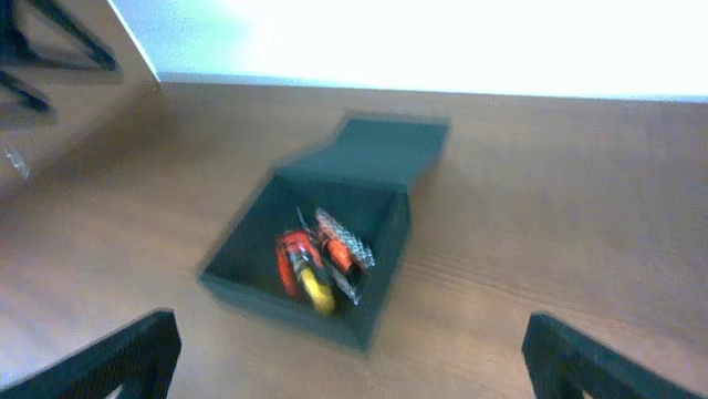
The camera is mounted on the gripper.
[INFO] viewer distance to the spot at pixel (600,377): 6.6 centimeters
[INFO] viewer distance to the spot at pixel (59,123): 85.3 centimeters
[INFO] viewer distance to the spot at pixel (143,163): 73.1 centimeters
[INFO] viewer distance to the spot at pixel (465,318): 39.3 centimeters
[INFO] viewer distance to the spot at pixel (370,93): 74.0 centimeters
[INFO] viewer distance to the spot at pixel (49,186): 74.0 centimeters
